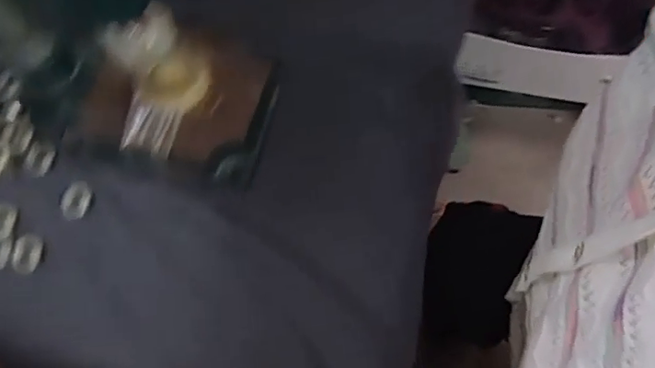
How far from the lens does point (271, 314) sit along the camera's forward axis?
36.3 centimetres

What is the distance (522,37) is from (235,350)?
0.643 m

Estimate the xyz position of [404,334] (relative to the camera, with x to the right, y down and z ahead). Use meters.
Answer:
(0.051, 0.099, 0.356)

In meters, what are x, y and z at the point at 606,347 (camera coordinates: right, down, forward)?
(0.118, 0.069, 0.223)

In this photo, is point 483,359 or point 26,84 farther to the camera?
point 483,359

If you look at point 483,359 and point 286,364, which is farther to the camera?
point 483,359

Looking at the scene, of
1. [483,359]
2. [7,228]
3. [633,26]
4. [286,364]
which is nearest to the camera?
[286,364]

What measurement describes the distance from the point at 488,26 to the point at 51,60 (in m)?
0.584

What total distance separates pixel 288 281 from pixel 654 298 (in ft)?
0.740

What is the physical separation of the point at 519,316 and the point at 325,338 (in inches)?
6.03

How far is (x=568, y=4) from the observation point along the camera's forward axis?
759mm

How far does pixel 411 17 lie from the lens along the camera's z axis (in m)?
0.552

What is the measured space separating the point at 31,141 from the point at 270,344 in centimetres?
23.7

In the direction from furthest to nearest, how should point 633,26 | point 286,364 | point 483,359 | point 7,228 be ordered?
1. point 633,26
2. point 483,359
3. point 7,228
4. point 286,364

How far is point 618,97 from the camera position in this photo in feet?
0.945

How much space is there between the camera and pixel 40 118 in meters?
0.425

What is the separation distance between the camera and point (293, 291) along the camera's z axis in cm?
36.7

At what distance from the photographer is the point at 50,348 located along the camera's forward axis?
1.194 feet

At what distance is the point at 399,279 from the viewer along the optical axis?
37.2cm

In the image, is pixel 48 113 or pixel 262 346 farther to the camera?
pixel 48 113

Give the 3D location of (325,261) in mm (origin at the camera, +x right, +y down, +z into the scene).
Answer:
(-1, 54, 379)

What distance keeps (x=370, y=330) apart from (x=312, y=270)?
0.184ft

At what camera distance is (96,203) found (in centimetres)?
40.1
